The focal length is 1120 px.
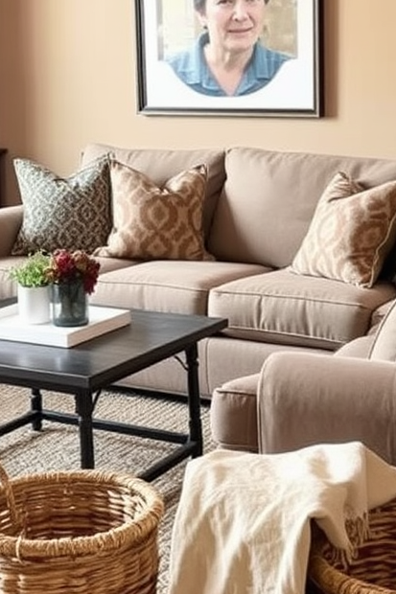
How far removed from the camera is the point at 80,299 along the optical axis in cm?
340

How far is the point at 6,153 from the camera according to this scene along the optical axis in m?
5.91

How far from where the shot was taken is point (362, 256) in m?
3.98

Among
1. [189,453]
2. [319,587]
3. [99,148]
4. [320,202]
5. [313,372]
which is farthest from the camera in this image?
[99,148]

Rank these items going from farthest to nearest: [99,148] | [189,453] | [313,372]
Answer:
[99,148], [189,453], [313,372]

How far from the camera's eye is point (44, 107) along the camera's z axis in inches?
226

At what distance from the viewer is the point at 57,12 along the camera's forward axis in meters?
5.59

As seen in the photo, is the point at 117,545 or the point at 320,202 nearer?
the point at 117,545

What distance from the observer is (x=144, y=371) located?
4216 mm

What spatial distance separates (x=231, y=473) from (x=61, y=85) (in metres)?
3.91

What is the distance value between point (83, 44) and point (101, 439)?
241cm

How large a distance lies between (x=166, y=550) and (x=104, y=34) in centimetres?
315

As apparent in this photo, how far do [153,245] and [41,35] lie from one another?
67.7 inches

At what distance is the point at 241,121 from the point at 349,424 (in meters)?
3.07

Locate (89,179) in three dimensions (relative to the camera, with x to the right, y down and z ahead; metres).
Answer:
(-0.46, -0.50, 4.71)

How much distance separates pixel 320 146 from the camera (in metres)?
5.01

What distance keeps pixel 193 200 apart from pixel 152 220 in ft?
0.66

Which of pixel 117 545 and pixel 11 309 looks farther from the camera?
pixel 11 309

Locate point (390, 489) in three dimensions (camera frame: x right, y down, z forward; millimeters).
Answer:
(355, 352, 2107)

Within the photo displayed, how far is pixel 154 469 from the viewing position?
11.2ft

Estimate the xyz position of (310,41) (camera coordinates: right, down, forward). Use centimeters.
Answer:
(50, -113, 489)

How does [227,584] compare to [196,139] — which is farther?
[196,139]

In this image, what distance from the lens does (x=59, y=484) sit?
102 inches
